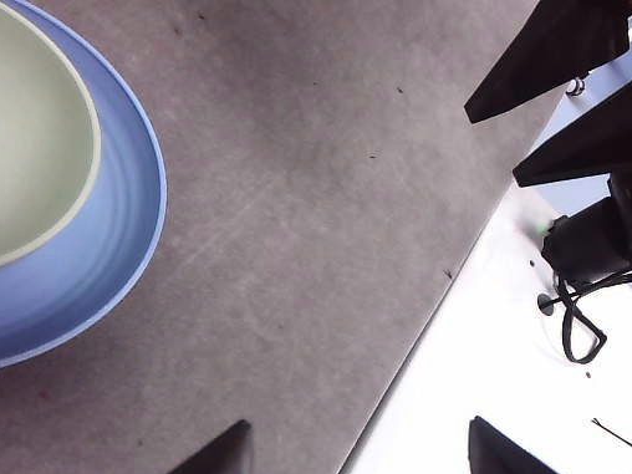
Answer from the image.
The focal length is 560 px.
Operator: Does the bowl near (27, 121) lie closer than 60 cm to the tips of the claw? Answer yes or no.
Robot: Yes.
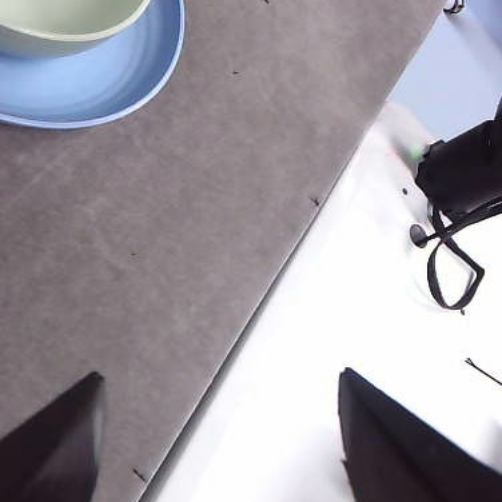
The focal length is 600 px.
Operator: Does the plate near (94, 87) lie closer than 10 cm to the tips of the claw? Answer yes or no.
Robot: No.
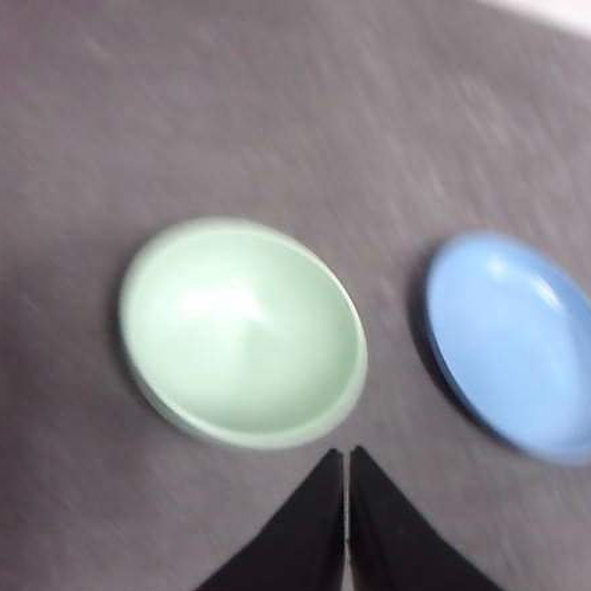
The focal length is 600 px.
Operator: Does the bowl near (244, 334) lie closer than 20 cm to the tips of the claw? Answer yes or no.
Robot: No.
